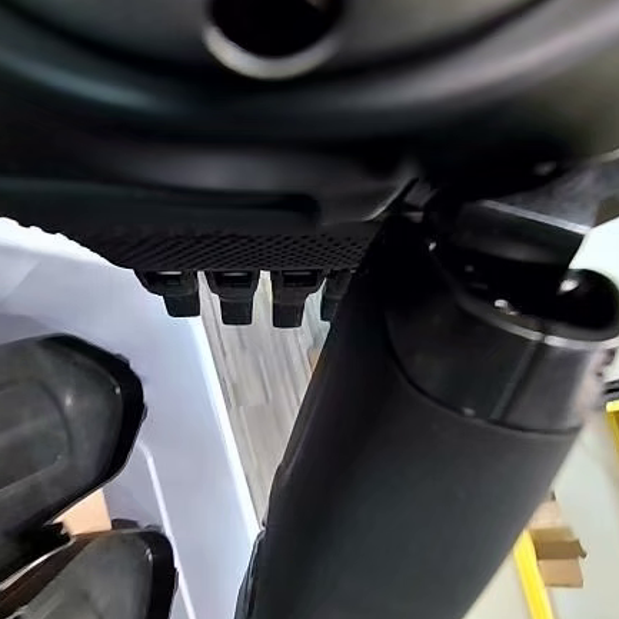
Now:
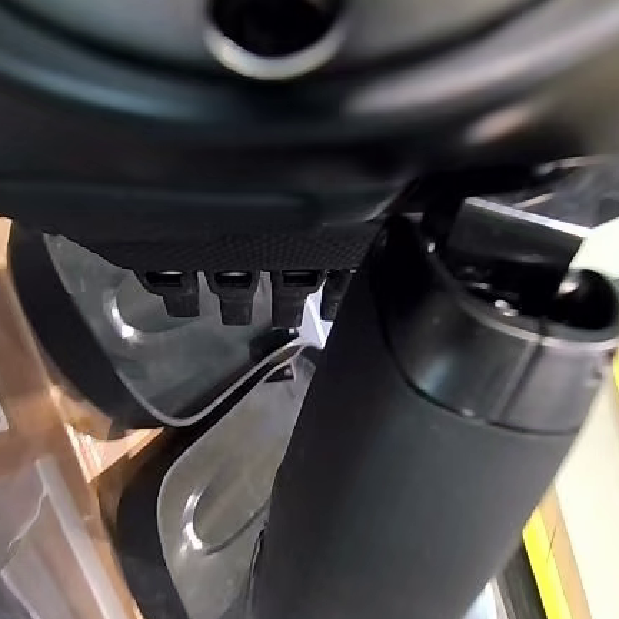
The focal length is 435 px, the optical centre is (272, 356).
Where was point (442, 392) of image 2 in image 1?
on the gripper
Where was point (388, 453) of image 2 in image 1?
on the gripper
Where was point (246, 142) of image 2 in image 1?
on the gripper
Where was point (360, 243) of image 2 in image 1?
on the gripper
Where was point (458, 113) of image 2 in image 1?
on the gripper
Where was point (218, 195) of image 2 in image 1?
on the gripper
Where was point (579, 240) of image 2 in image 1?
on the gripper
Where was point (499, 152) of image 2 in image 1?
on the gripper
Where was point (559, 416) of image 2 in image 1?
on the gripper
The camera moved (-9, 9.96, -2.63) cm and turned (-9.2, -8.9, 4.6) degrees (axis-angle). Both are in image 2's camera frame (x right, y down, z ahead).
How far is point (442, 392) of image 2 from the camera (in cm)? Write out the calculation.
Match in image 1: it moves with the camera, so can't triangulate
Depth by eye ≈ 5.6 cm
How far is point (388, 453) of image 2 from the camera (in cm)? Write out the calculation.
Match in image 1: it moves with the camera, so can't triangulate
Depth by eye ≈ 6.1 cm
